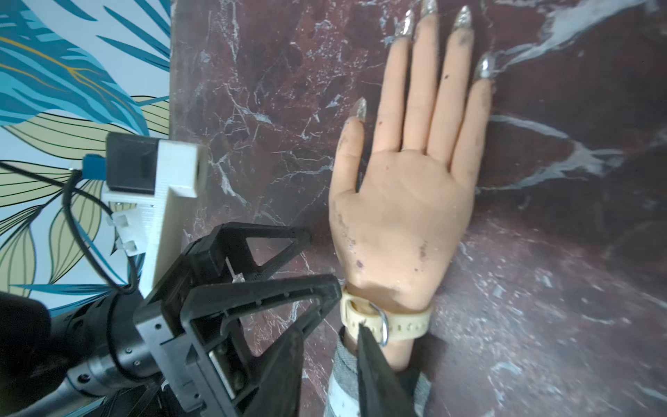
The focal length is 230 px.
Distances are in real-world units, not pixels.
line length point (x=148, y=68) to point (x=109, y=61) - 5.9 centimetres
point (x=148, y=68) distance from lens - 46.2 centimetres
point (x=276, y=46) vs point (x=208, y=70) closest - Point (x=276, y=46)
nearer to lens (point (x=437, y=341) / point (x=284, y=346)) - Point (x=284, y=346)
range to point (x=109, y=61) - 41.8 centimetres
